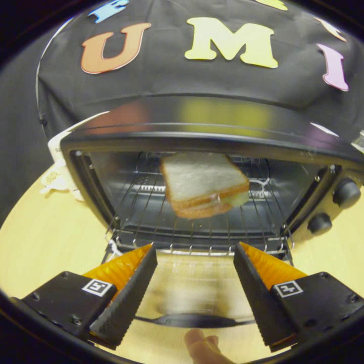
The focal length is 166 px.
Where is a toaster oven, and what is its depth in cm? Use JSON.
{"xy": [214, 147], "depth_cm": 11.4}
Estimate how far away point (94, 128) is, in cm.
12.8
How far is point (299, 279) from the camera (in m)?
0.068
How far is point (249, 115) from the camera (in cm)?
16.7
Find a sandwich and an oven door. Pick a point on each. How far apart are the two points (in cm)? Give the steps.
Sandwich: pixel (203, 184), depth: about 20.5 cm
Oven door: pixel (189, 288), depth: about 18.6 cm
Gap in the image plane: about 16.2 cm
Depth gap = 20.5 - 18.6 = 1.9 cm
Straight-line distance = sqrt(gap in the image plane^2 + depth gap^2) = sqrt(16.2^2 + 1.9^2) = 16.3 cm
